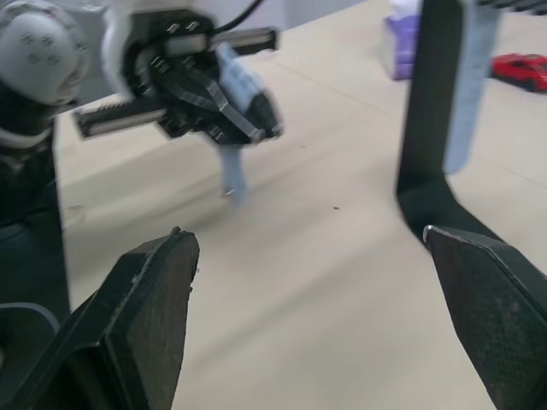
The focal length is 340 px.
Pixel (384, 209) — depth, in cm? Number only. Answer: 29.4
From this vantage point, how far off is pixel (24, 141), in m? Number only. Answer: 0.261
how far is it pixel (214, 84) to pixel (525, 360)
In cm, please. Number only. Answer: 13.5
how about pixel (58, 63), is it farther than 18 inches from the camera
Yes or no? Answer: No.
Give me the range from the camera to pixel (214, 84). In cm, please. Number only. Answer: 14.4
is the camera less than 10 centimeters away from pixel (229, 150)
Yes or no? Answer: No.
